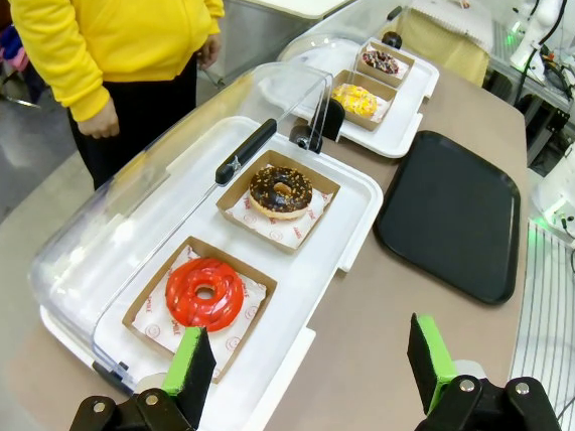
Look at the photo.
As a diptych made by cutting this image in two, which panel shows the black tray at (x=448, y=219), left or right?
right
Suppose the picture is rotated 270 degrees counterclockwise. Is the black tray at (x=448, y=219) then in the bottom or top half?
bottom
